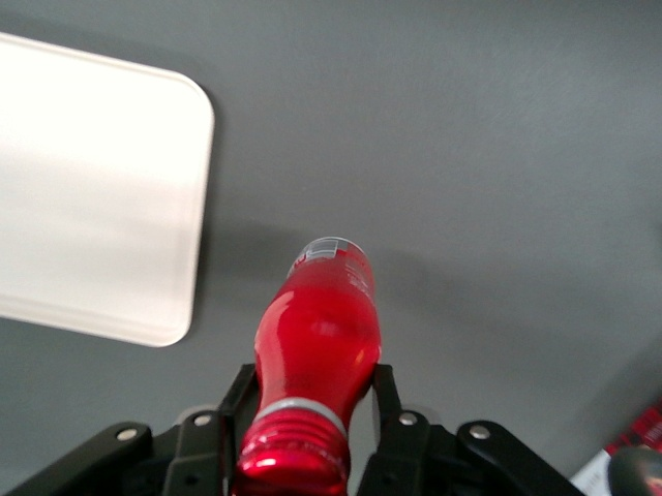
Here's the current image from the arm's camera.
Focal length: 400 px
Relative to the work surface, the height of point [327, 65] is 0.000 m.
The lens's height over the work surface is 0.377 m.
